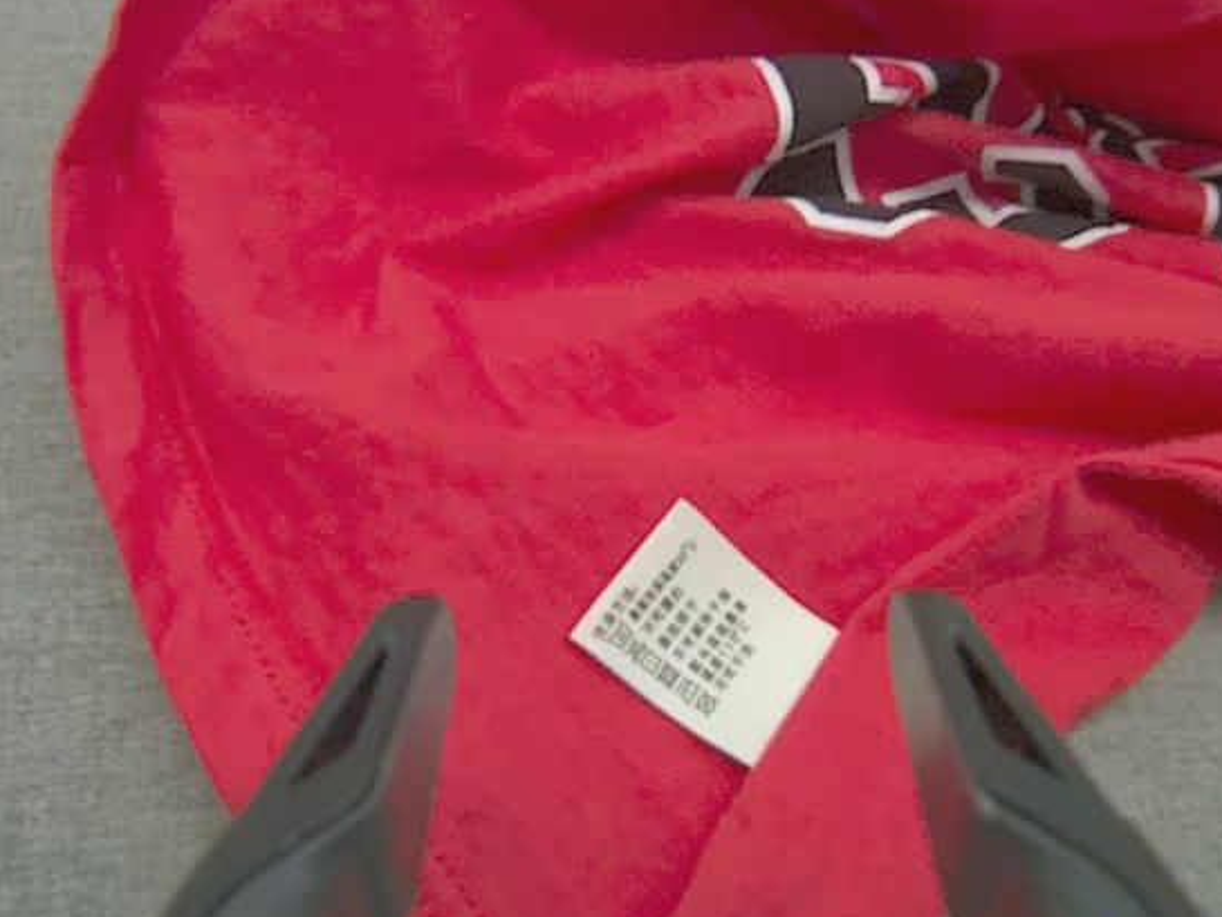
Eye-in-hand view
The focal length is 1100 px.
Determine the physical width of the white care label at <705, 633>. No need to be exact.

3 centimeters

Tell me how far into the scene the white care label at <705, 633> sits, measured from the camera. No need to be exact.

16 centimeters

